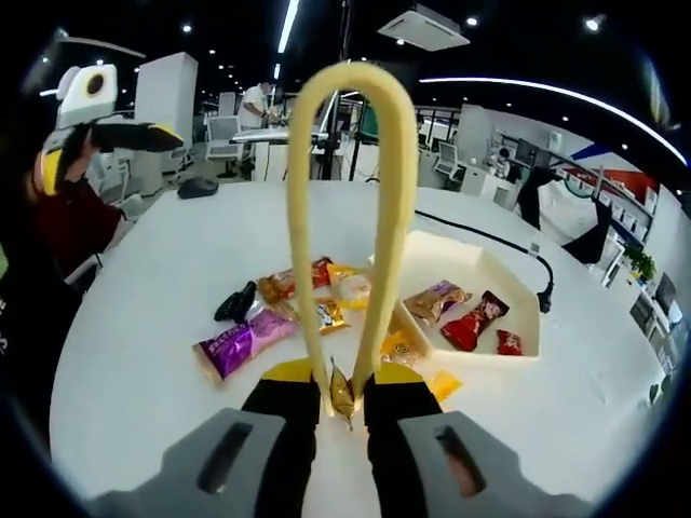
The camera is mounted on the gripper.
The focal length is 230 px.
How much distance separates the camera from the spot at pixel [263, 250]?
=> 265 millimeters
Quick one: depth of the spot at pixel [463, 329]?
=> 177 millimeters
Depth reading at the spot at pixel [251, 117]?
=> 2590 millimeters
What's the camera's distance to the spot at pixel [281, 264]?
=> 246 millimeters
is the spot at pixel [424, 297] more distant from the lens than the spot at pixel [478, 191]
=> no
What is the depth value of the spot at pixel [249, 278]?
=> 219 millimeters
Distance, the spot at pixel [263, 250] to the spot at pixel [281, 264]?
=> 37 millimeters
